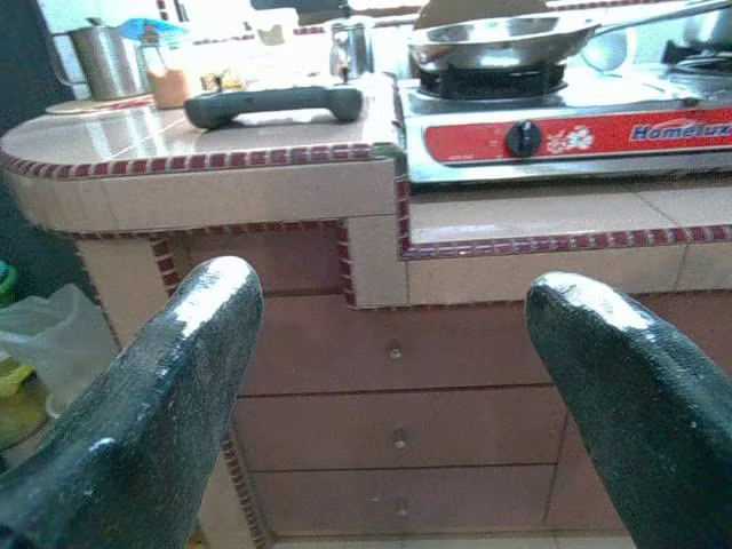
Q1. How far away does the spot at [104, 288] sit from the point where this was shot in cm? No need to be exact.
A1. 53 cm

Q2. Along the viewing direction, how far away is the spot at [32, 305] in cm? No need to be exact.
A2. 79 cm

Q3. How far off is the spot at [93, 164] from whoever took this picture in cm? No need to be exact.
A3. 45 cm

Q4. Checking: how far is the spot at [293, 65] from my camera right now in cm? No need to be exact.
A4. 83 cm

